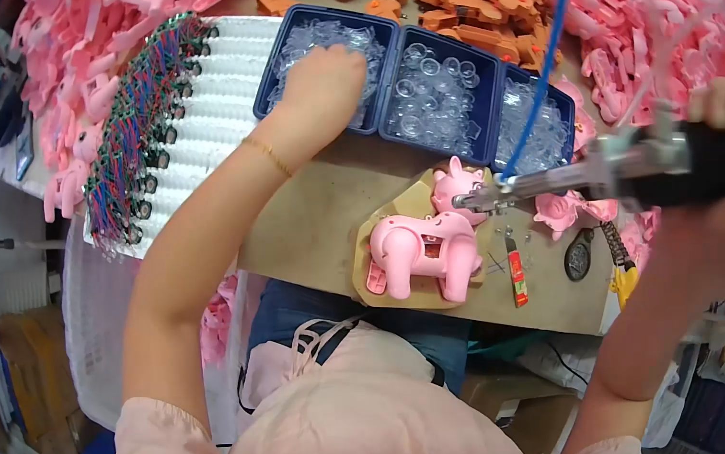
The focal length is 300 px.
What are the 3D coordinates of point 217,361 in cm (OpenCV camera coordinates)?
(-50.5, 44.7, 84.4)

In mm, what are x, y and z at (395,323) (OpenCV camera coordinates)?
(53, 156, 462)

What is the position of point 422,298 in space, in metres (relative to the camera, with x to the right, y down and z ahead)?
(0.070, 0.084, 0.335)

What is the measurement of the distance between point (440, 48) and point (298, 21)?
0.616 ft

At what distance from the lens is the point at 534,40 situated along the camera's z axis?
1.158 ft

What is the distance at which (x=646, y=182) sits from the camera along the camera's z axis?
8.3 centimetres

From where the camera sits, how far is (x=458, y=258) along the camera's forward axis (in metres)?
0.288

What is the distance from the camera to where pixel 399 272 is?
277mm

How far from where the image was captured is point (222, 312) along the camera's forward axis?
0.873 metres

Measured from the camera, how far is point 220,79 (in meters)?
0.320

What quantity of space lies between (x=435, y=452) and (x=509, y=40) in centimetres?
52.7

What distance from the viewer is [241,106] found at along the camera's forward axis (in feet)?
1.070

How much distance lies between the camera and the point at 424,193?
1.071 feet

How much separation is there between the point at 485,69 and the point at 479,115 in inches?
2.86

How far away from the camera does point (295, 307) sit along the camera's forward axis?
1.415 feet
